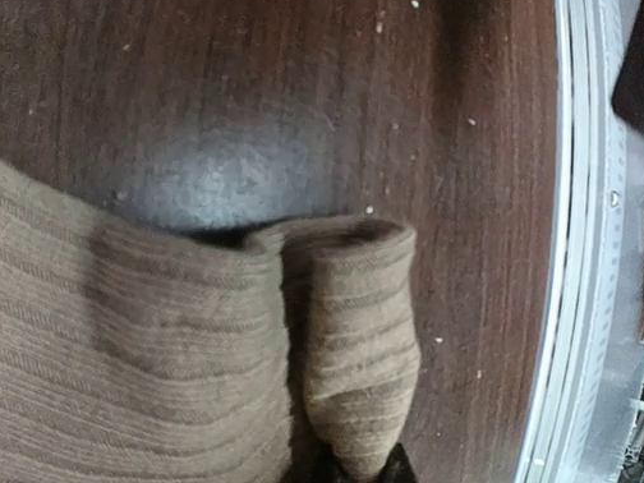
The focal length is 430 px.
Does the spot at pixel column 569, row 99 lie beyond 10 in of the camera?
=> No
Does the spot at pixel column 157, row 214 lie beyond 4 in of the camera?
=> No
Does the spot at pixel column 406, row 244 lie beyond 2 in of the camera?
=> Yes
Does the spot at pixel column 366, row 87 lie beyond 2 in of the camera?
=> Yes
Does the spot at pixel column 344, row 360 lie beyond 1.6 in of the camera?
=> Yes
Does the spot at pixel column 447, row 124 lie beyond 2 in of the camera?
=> Yes
